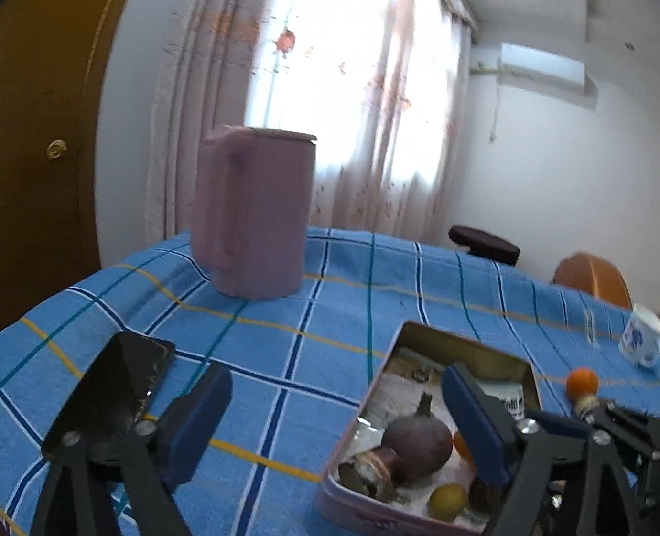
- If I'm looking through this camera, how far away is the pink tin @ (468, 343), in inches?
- 10.3in
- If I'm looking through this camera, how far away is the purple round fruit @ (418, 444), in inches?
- 5.8in
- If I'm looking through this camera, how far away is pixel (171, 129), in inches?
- 26.7in
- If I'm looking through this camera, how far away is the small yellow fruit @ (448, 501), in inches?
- 5.0in
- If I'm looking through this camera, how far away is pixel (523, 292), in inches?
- 17.2in
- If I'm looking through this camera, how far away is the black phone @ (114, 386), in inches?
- 6.9in
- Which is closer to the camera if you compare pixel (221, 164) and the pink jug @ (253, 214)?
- pixel (221, 164)
